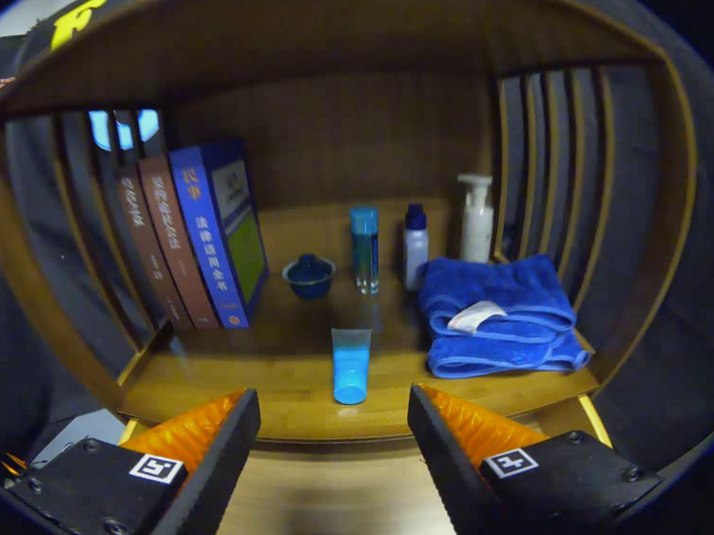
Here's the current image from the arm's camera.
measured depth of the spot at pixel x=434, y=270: 35.0 centimeters
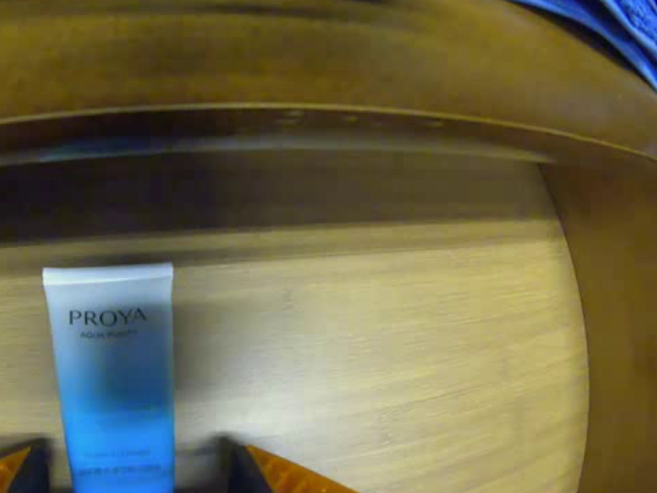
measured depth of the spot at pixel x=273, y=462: 12.6 centimeters
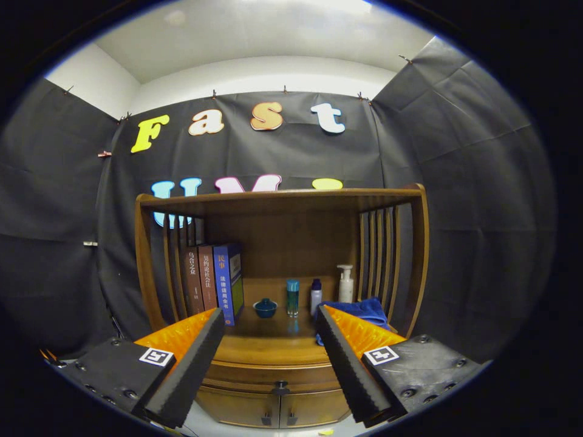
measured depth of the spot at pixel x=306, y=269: 64.8 centimeters
